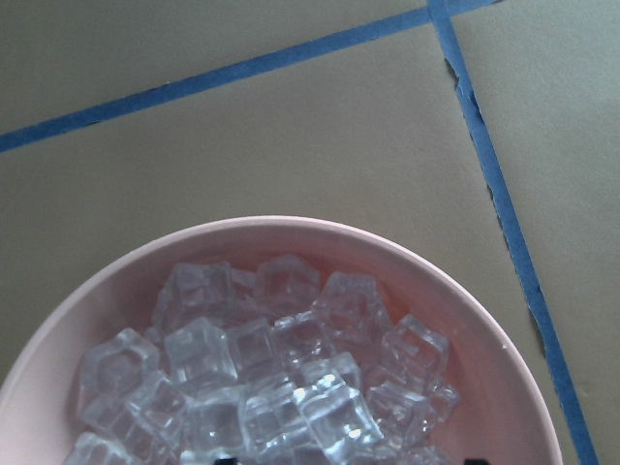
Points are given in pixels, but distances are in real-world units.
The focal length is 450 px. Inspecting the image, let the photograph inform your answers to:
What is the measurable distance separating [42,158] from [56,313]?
0.143 metres

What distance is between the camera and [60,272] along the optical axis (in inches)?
10.05

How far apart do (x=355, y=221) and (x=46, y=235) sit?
0.177 metres

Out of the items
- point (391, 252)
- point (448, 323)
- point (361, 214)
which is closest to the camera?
point (391, 252)

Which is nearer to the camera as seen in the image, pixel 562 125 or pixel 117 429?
pixel 117 429

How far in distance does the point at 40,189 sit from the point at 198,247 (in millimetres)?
145

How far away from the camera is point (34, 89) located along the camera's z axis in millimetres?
262

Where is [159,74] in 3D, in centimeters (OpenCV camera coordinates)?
(-8.9, -9.2, 26.2)

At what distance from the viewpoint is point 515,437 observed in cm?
16.9

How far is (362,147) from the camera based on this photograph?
0.846ft

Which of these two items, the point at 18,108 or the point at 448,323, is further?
the point at 18,108

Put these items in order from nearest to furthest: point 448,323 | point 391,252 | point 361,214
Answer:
1. point 391,252
2. point 448,323
3. point 361,214

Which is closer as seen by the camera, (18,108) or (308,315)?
(308,315)

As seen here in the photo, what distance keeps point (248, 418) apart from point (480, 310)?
0.342 ft

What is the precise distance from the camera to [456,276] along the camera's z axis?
0.830 ft

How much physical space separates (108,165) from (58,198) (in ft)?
0.113

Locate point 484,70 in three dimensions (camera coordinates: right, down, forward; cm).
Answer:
(10.1, -9.4, 26.1)

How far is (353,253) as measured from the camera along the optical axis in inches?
7.04

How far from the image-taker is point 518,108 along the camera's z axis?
0.259 metres

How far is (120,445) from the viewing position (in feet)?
0.641

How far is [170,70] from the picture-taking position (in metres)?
0.262

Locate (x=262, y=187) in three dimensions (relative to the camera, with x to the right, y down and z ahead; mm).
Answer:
(-28, -25, 257)

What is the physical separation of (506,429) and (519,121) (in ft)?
0.557
